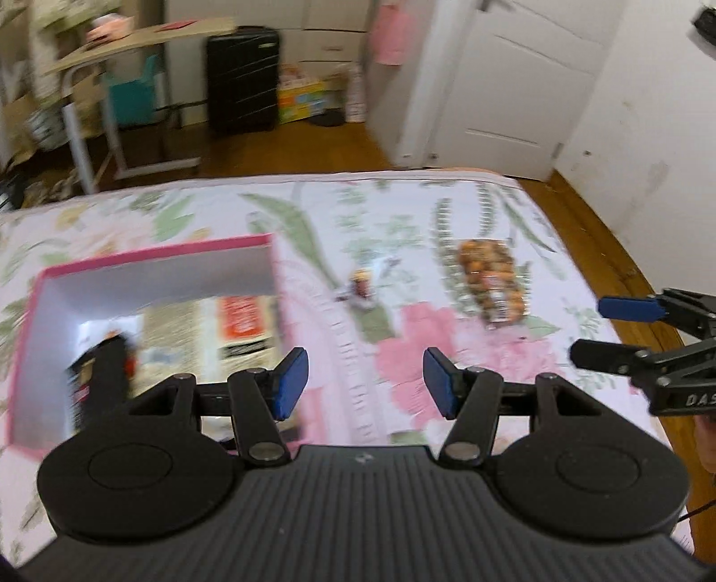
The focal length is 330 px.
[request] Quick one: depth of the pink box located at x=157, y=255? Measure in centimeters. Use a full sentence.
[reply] The pink box located at x=157, y=255 appears at a camera distance of 29.3 cm.
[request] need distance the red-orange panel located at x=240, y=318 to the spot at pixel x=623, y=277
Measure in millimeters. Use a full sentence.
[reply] Between the red-orange panel located at x=240, y=318 and the spot at pixel x=623, y=277, the distance is 1732 mm.
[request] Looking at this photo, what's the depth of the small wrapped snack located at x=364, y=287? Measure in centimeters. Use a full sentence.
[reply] The small wrapped snack located at x=364, y=287 sits 39.7 cm from the camera.
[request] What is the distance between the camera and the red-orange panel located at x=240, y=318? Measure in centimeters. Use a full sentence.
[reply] The red-orange panel located at x=240, y=318 appears at a camera distance of 29.2 cm.
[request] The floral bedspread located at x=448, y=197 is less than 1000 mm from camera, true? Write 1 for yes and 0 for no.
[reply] 1
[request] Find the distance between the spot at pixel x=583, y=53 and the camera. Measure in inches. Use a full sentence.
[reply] In camera coordinates, the spot at pixel x=583, y=53 has a depth of 42.0 in.
